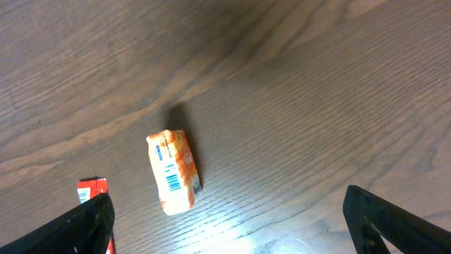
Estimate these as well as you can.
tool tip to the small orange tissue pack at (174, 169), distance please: 11.9 centimeters away.
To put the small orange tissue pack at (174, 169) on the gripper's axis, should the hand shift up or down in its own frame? It's down.
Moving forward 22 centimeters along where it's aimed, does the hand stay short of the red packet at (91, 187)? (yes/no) No
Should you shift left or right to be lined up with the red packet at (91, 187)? The answer is left.
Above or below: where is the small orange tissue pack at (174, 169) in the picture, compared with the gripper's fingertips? In the picture, the small orange tissue pack at (174, 169) is above the gripper's fingertips.
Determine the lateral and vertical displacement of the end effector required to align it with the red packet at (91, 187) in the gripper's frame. Move 15.5 centimeters left and 10.5 centimeters down.
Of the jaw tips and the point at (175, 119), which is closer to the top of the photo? The point at (175, 119) is closer to the top edge than the jaw tips.
